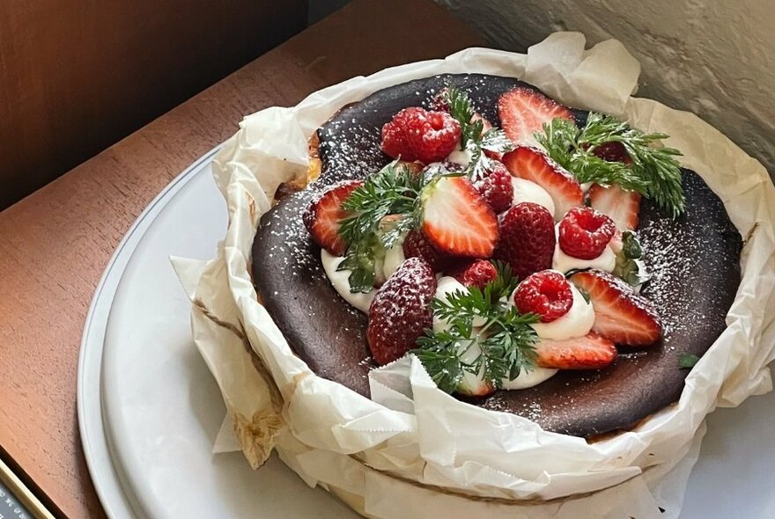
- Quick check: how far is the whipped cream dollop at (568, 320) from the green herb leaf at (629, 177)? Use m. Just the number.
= 0.076
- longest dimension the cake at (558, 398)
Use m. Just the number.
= 0.172
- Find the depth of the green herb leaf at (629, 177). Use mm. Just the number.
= 567
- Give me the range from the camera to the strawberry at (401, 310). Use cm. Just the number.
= 51.1
